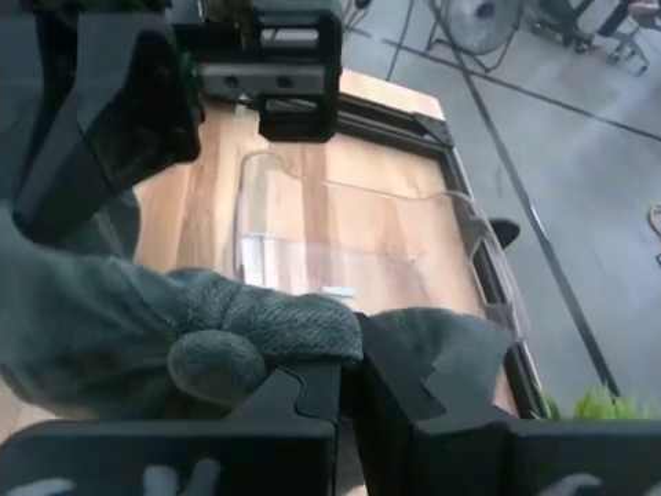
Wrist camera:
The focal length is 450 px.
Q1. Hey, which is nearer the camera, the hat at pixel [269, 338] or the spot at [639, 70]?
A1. the hat at pixel [269, 338]

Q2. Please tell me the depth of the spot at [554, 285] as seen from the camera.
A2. 2.098m

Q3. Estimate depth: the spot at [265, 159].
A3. 0.543m

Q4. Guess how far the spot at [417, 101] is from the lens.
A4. 0.765m

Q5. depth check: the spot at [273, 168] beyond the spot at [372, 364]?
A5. yes

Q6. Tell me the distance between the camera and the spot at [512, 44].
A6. 3.786m

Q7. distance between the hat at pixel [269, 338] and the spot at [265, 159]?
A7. 0.475m

